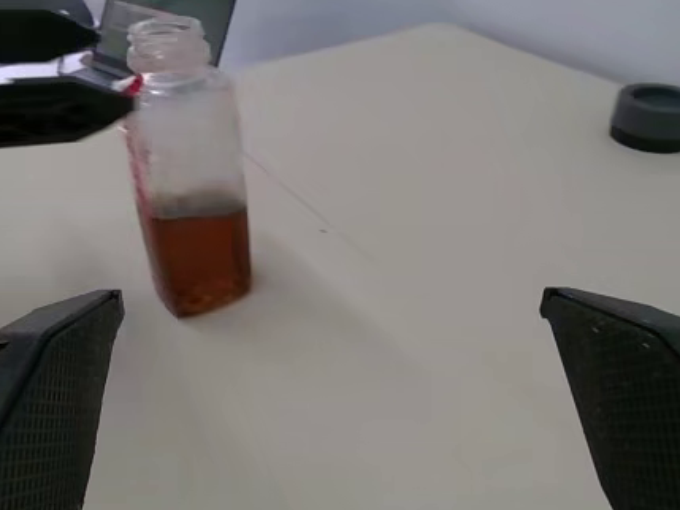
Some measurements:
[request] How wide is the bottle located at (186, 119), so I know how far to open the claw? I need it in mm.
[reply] The bottle located at (186, 119): about 62mm.
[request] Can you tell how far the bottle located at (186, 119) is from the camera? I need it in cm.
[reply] 31.7cm or so.
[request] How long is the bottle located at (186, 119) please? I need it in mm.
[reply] Approximately 164mm.
